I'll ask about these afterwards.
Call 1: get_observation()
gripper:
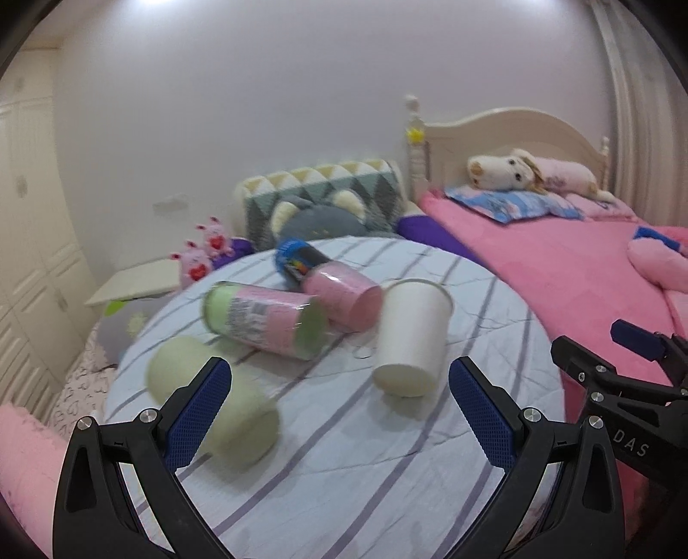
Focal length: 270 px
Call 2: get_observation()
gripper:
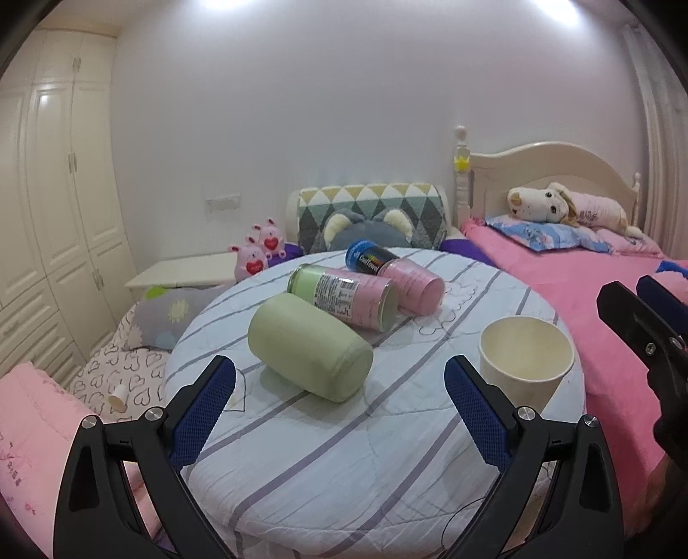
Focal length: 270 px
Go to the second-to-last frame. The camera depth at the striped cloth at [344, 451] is 0.170 metres.
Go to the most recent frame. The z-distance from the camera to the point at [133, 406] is 0.662 metres.
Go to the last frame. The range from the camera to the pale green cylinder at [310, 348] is 0.207 metres.
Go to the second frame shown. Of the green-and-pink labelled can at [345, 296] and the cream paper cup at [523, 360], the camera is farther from the green-and-pink labelled can.
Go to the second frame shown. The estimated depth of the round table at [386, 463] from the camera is 0.160 metres.
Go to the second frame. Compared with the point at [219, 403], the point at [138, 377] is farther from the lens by 0.708 metres.
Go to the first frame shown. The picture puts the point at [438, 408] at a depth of 0.188 metres.
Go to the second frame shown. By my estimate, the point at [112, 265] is 1.387 metres from the camera.
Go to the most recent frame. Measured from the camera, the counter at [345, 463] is 0.163 metres away.
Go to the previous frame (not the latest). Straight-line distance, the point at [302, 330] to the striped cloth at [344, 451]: 0.107 metres.
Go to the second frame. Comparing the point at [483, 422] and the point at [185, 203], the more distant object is the point at [185, 203].
